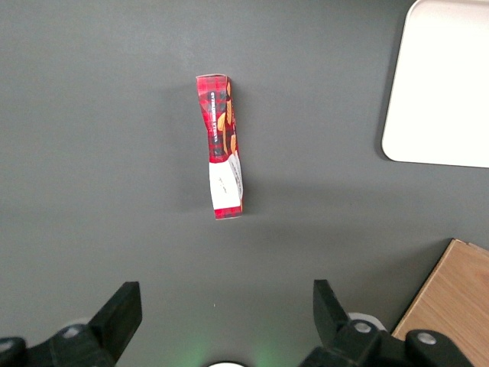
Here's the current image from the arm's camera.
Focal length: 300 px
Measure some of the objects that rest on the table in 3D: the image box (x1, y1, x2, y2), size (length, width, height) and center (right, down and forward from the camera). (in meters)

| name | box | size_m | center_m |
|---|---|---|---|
| red snack packet | [196, 74, 243, 219] | [0.217, 0.049, 0.079] | [-0.035, -0.057, 0.481] |

